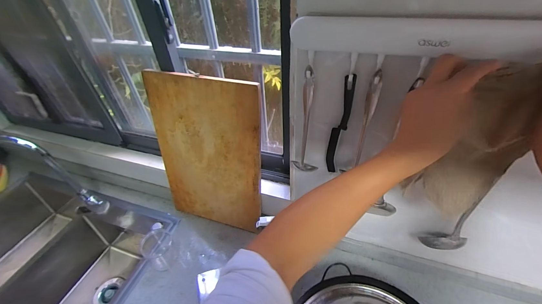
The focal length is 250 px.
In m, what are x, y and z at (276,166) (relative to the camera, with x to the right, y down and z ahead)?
(0.017, 0.048, 0.785)

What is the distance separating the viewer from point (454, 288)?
62.8 cm

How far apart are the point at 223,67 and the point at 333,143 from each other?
0.35m

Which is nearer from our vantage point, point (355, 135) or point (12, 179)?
point (355, 135)

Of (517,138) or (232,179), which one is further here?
(232,179)

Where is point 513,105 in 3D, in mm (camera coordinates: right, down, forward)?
(291, -56, 295)

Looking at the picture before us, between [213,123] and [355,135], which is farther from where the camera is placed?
[213,123]

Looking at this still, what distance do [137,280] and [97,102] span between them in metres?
0.53

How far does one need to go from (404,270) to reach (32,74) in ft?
4.10

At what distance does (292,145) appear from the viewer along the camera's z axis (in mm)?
555

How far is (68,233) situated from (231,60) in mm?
868

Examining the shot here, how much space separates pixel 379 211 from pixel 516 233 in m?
0.36

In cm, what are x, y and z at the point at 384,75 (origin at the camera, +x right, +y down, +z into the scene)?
(17.9, -12.1, 38.8)

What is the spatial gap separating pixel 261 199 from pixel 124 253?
70.4cm

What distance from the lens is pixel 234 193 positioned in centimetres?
71.5

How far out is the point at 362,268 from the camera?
27.38 inches

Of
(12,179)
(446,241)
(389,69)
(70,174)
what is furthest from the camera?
(12,179)

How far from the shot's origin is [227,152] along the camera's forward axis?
0.65 metres

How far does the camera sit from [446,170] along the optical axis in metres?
0.37

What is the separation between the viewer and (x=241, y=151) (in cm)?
64.0

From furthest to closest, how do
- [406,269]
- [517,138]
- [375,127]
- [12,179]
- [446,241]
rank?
1. [12,179]
2. [406,269]
3. [446,241]
4. [375,127]
5. [517,138]

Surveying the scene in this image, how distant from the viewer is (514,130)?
29.7 cm

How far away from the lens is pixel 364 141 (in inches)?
17.75
